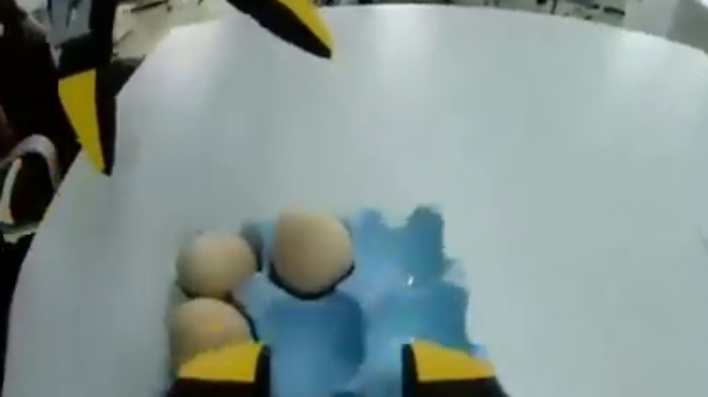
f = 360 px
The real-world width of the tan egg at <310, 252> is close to 1.5 in.
